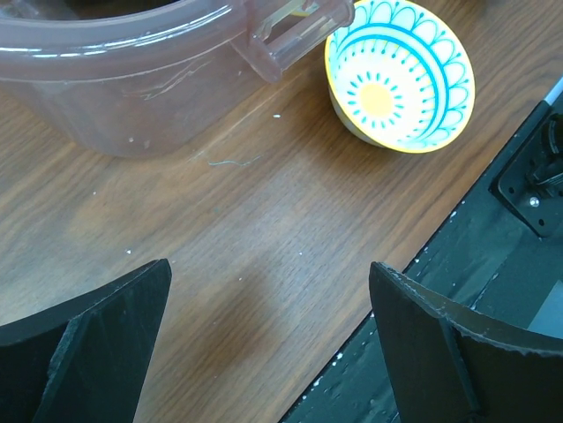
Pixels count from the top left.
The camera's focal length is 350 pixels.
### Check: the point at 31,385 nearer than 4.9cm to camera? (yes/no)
No

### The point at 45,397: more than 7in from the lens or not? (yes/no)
No

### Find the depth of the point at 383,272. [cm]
12.9

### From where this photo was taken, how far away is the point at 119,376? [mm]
104

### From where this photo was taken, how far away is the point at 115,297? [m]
0.102

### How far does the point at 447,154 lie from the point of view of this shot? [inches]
12.1

